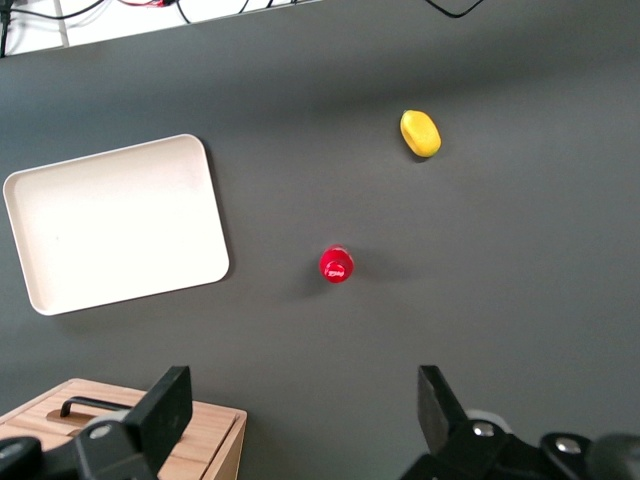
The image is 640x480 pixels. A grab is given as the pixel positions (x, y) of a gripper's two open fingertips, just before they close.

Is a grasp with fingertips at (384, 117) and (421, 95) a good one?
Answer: No

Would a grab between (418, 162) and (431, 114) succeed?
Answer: Yes

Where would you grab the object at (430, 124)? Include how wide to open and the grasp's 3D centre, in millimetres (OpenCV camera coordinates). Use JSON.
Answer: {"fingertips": [[399, 145], [437, 124]], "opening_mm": 76, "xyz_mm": [164, -184, 671]}

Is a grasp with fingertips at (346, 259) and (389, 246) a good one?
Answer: No

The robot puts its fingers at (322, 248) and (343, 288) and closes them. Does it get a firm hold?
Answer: Yes

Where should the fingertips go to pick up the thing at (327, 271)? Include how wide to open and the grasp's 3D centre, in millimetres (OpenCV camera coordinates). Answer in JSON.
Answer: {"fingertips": [[313, 269], [357, 261]], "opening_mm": 64, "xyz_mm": [16, 35, 549]}

